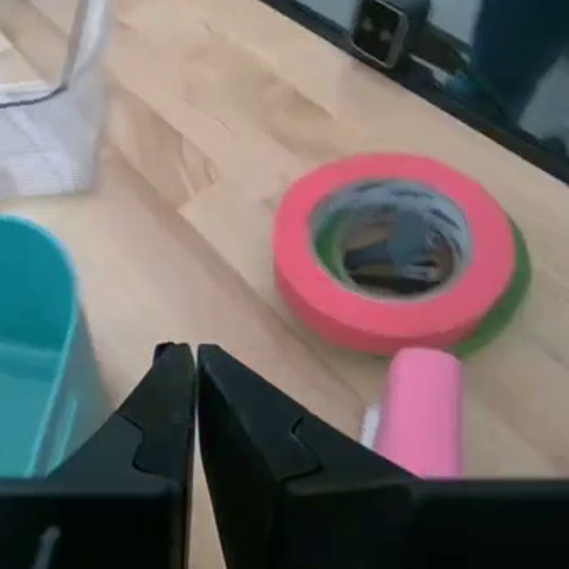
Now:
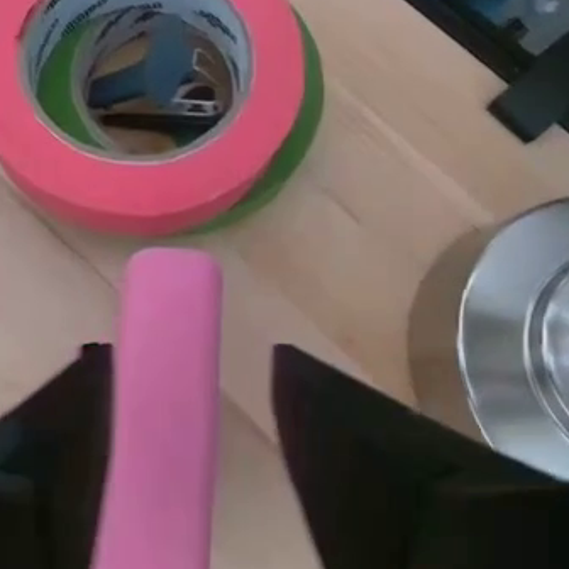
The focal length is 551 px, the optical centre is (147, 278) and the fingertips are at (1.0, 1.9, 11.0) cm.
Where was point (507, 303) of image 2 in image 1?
out of view
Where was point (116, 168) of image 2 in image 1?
[372, 304]
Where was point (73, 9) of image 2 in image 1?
[338, 204]
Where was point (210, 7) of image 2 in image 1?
[439, 207]
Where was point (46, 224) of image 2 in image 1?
[306, 345]
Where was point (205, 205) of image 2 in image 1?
[440, 334]
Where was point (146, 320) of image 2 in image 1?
[410, 392]
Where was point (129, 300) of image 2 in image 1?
[396, 380]
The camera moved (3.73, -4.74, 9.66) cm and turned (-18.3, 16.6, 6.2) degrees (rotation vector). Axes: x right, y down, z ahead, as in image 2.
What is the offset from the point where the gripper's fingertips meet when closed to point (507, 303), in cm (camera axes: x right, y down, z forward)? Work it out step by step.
In image 1: out of view, so can't triangulate
Estimated depth ~ 19.1 cm
Right of the camera = (x - centre x) * depth / focal length = (507 - 147) * 19.1 / 551 = 12.5 cm
Down from the camera = (y - centre y) * depth / focal length = (303 - 278) * 19.1 / 551 = 0.9 cm
From the fingertips = (right, down, depth) - fingertips = (12.5, 0.9, 19.1) - (1.0, 1.9, 11.0) = (11.5, -1.0, 8.1) cm
Would closing now pinch that exact spot? no
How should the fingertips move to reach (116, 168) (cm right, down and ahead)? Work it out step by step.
In image 1: (372, 304)
Lens distortion: small
Without the rotation = (372, 304) rotated by (18.3, -16.6, -6.2) degrees = (198, 112)
Disparity in x = 198 - 116 = 82 px
Pixels from centre = 198 - 147 = 51 px
Depth = (focal length * move right - pixels from centre * move ahead) / disparity = (551 * 3.73 - 51 * 9.66) / 82 = (2055.23 - 492.66) / 82 = 1562.57 / 82 = 19.1 cm
Right of the camera = (x - centre x) * depth / focal length = (116 - 147) * 19.1 / 551 = -1.1 cm
Down from the camera = (y - centre y) * depth / focal length = (168 - 278) * 19.1 / 551 = -3.8 cm
From the fingertips = (right, down, depth) - fingertips = (-1.1, -3.8, 19.1) - (1.0, 1.9, 11.0) = (-2.1, -5.7, 8.1) cm
Would closing now pinch that exact spot? no
